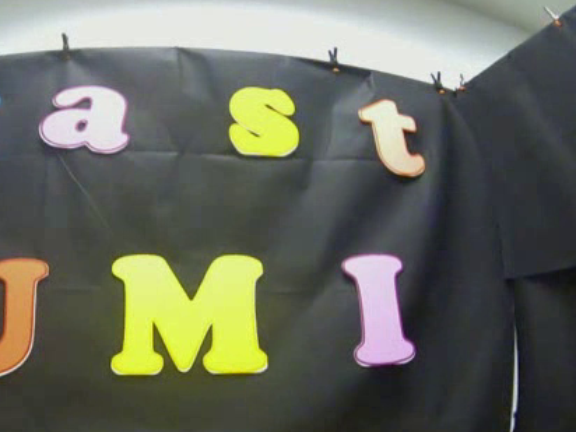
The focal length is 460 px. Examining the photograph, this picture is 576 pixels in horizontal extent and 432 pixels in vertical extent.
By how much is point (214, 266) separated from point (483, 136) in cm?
103.1

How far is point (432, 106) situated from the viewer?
4.651 ft

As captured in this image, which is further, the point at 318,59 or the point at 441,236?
the point at 318,59

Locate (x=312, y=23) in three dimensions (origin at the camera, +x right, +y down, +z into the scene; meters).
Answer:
(0.154, -0.803, 1.509)

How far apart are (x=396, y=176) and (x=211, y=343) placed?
2.373ft

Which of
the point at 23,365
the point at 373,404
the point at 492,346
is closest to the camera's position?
the point at 23,365

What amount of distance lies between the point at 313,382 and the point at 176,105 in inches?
33.22

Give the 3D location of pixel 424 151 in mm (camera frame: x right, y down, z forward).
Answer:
(418, -237, 1309)

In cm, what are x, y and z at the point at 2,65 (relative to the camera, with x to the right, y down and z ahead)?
(-71.8, -54.4, 101.9)

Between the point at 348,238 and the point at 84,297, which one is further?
the point at 348,238

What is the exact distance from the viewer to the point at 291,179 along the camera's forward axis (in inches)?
45.69

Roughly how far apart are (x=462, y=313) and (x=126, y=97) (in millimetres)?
1050

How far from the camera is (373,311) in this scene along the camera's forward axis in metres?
1.042

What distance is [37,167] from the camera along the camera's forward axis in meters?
0.938

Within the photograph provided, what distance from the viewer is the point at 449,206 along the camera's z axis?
1.226 metres

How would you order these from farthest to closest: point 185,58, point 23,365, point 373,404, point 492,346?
point 185,58 → point 492,346 → point 373,404 → point 23,365

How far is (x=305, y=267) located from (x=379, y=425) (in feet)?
1.473

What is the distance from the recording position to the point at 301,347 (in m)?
0.961

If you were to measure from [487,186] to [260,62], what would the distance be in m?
0.771

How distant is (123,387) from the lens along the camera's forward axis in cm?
81.3

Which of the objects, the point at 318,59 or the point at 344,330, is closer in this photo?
the point at 344,330

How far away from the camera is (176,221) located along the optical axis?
39.86 inches

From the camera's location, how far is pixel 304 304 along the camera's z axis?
101.0 centimetres
